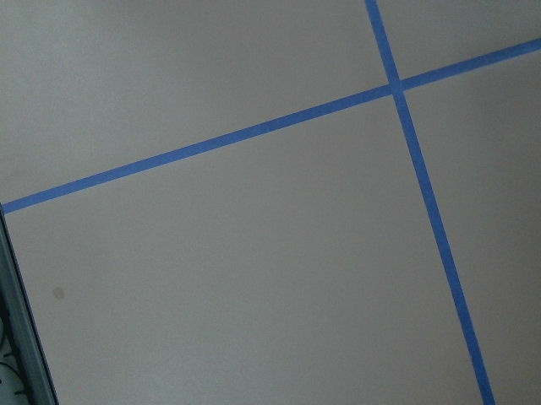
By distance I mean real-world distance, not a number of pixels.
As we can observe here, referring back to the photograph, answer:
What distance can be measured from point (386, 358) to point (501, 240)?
5.91 inches

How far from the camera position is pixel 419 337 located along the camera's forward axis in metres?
0.362

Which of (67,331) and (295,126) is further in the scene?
(67,331)

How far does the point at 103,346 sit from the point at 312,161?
10.77 inches

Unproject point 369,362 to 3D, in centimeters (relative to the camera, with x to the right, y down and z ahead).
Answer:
(9.2, 14.7, 36.6)

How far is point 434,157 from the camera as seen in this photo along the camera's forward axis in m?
0.357

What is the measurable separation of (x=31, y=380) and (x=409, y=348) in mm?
371

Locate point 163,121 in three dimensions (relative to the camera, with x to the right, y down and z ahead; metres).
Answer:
(-0.103, -0.080, 0.377)

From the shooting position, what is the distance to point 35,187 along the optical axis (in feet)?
1.281

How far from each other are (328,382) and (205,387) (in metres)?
0.118

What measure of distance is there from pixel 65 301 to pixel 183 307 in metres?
0.120

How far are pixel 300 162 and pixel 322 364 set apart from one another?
0.627ft

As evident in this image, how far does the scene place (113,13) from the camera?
0.378m

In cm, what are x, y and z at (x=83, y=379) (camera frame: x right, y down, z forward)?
(-18.7, 17.4, 39.1)

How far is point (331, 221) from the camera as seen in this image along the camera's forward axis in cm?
36.6

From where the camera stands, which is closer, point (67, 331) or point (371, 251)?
point (371, 251)

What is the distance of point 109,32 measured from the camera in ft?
1.244

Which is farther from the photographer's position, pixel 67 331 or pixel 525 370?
pixel 67 331

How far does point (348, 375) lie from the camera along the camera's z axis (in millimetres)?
368

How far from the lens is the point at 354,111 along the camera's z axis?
1.187 ft

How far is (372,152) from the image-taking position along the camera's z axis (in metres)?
0.361
